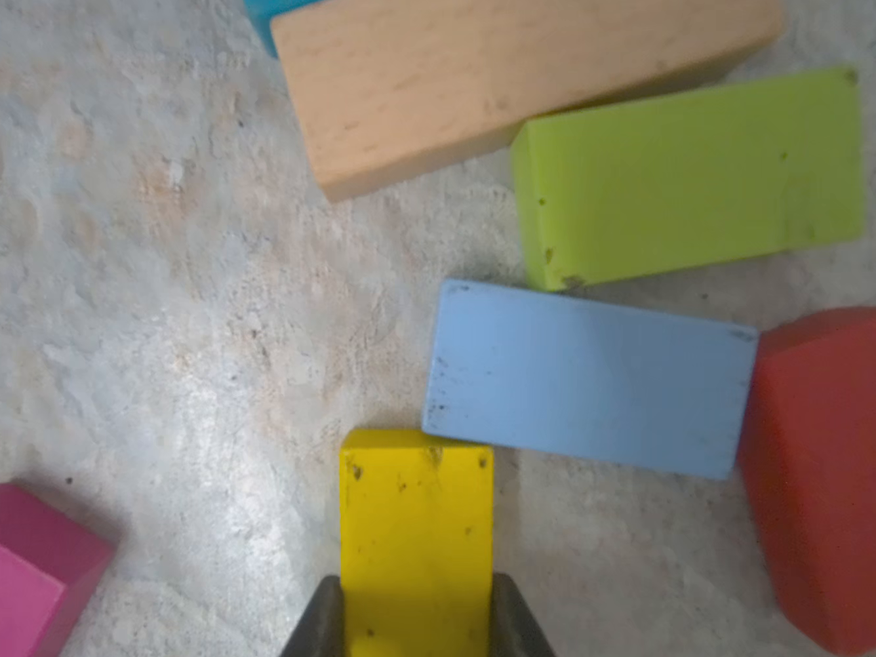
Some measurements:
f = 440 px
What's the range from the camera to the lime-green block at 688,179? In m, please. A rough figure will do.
0.08 meters
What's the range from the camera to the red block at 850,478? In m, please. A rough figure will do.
0.08 meters
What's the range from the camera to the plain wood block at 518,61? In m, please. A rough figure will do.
0.08 meters
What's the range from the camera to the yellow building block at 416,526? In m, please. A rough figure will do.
0.08 meters
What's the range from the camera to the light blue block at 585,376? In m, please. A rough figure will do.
0.08 meters
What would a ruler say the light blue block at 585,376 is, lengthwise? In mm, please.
60 millimeters
